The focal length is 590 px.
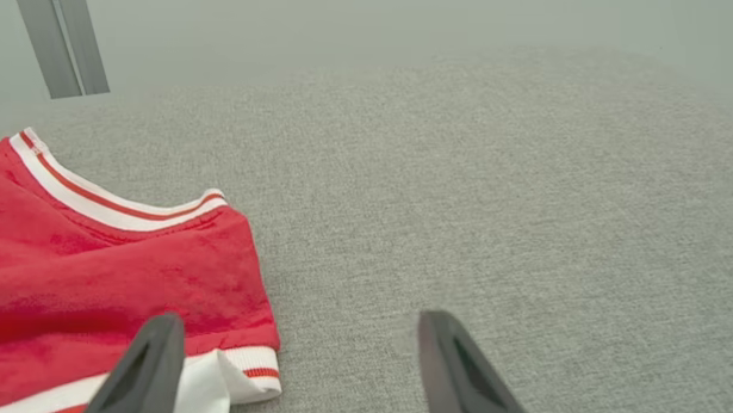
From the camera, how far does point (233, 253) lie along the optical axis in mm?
216

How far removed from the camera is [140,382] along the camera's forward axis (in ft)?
0.27

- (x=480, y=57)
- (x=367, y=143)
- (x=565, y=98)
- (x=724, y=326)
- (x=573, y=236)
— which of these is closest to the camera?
(x=724, y=326)

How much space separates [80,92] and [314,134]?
50.9 centimetres

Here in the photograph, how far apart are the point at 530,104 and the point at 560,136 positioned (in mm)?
48

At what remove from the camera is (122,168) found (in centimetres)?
31.9

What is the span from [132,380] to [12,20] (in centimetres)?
74.0

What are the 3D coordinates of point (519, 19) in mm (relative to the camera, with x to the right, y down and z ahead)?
(191, -235, 822)

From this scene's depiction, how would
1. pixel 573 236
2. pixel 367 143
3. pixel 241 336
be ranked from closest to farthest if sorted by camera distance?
pixel 241 336
pixel 573 236
pixel 367 143

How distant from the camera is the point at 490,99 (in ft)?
1.35

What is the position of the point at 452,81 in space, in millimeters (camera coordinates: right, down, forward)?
(59, -86, 441)

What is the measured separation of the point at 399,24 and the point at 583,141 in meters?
0.47

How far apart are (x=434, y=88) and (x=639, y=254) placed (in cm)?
19.9

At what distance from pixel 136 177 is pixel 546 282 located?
8.35 inches

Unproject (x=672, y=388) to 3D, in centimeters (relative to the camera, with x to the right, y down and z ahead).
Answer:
(10.6, 6.4, 21.3)

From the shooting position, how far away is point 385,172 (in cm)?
32.1

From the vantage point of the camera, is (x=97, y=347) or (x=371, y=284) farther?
(x=371, y=284)

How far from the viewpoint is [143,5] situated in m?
0.70

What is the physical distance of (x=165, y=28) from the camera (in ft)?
2.36

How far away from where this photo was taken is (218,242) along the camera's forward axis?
0.22 meters

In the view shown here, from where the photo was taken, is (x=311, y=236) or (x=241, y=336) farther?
(x=311, y=236)

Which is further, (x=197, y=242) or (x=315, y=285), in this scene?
(x=315, y=285)

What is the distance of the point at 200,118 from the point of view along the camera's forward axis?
38.2 centimetres
